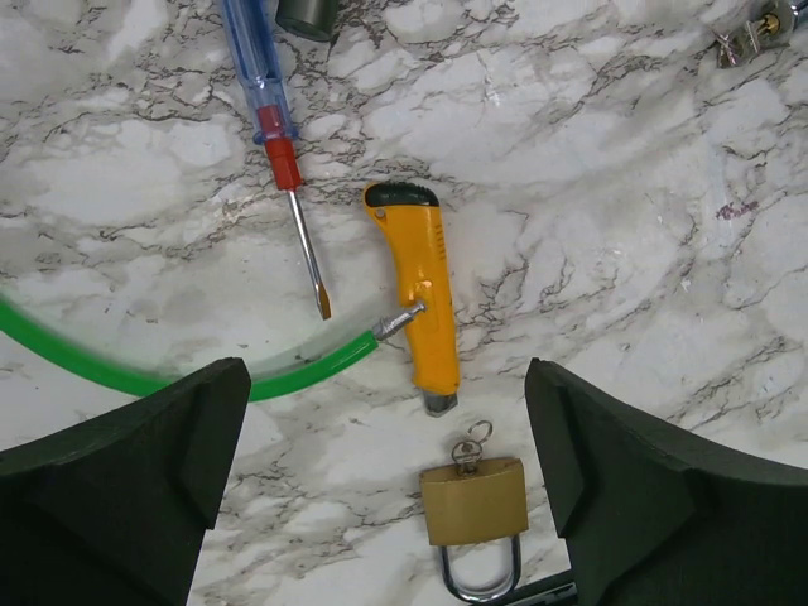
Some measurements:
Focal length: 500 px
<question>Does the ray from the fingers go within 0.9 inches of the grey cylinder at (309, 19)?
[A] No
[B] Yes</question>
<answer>[A] No</answer>
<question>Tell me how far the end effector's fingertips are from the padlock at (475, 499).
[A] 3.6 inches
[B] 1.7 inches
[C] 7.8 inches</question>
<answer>[C] 7.8 inches</answer>
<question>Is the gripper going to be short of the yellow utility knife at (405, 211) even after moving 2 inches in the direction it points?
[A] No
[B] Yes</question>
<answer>[B] Yes</answer>
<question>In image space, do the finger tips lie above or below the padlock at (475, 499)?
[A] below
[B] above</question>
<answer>[B] above</answer>
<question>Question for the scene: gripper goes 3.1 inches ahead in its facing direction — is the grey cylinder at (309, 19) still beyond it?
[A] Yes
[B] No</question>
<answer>[A] Yes</answer>
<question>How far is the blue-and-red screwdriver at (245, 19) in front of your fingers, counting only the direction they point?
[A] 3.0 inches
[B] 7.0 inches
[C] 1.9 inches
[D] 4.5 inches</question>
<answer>[B] 7.0 inches</answer>
